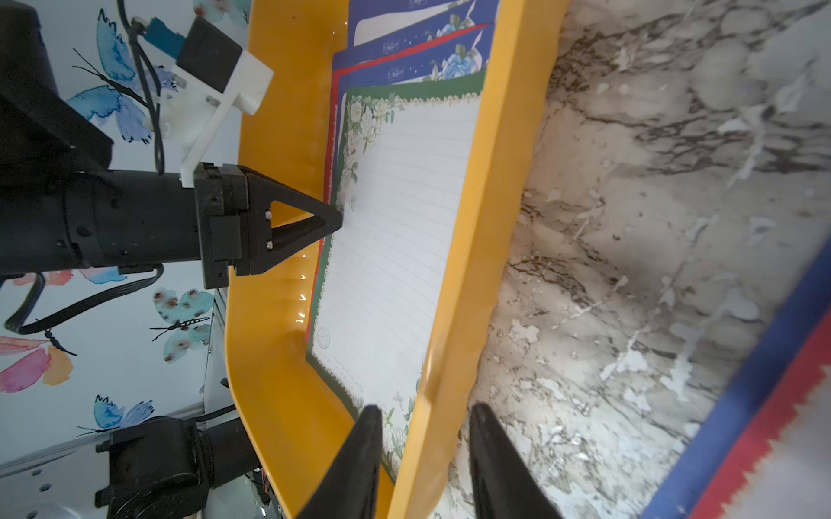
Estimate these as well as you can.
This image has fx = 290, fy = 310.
Query: What is the lateral distance, with direction, from the gripper tips to the yellow plastic tray @ (295, 417), in cm?
Result: 10.7 left
Query: How far must you still advance to be level with the yellow plastic tray @ (295, 417), in cm? Just the number.
Result: 10.4
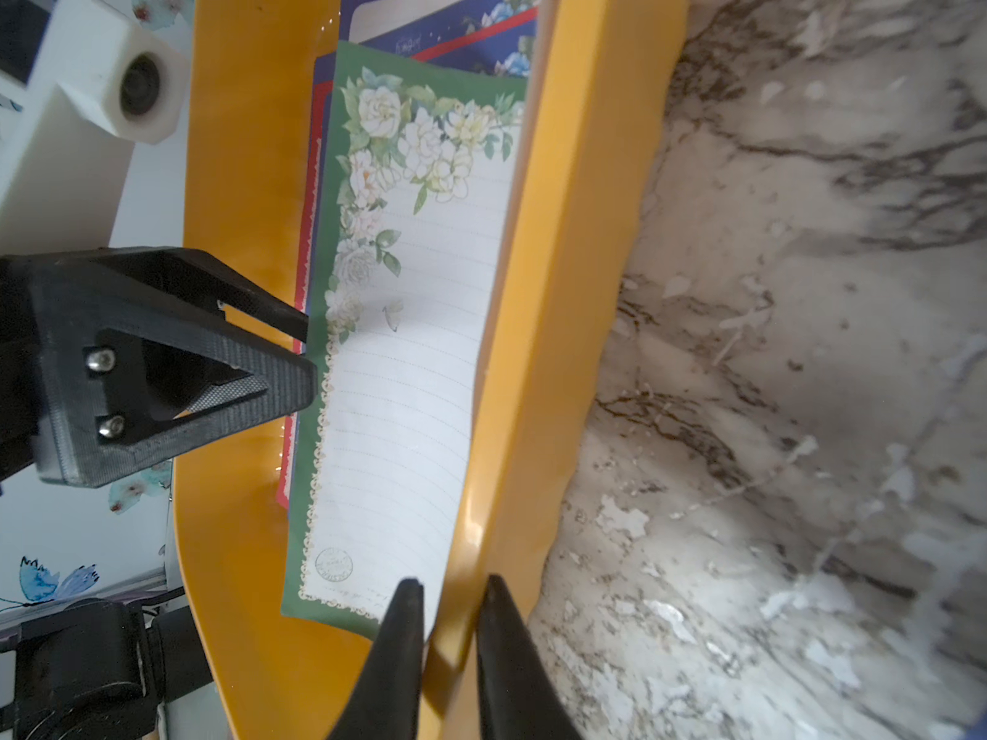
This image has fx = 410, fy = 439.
Query: What is the lateral distance, with direction, from the gripper tips to the stationery paper @ (422, 140), in cm?
Result: 0.8 left
Query: How far must you still advance to be level with the yellow plastic tray @ (286, 664), in cm? Just the number.
Result: 6.5
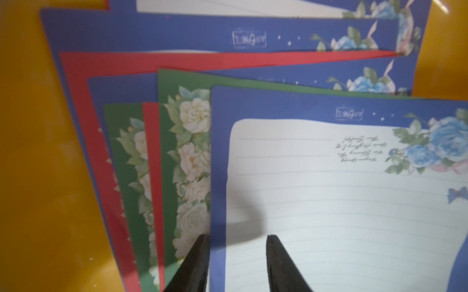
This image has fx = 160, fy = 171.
Query: What is the lateral distance, with direction, from the gripper tips to the stationery paper @ (338, 173), in cm?
Result: 6.3 right
Query: How far must you still advance to be level with the stationery paper @ (338, 173), in cm? Just the number.
Result: 2.1
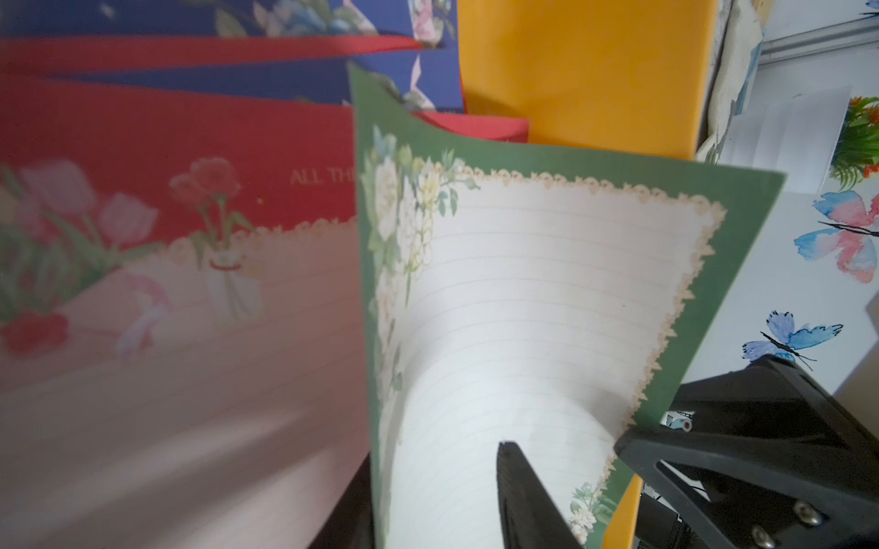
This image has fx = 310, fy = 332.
Query: What is the lateral distance, with direction, from the gripper tips to the stationery paper @ (550, 264), in cm?
Result: 4.0 right
Query: How far must you still advance to be level with the stationery paper @ (550, 264), in cm? Just the number.
Result: 4.2
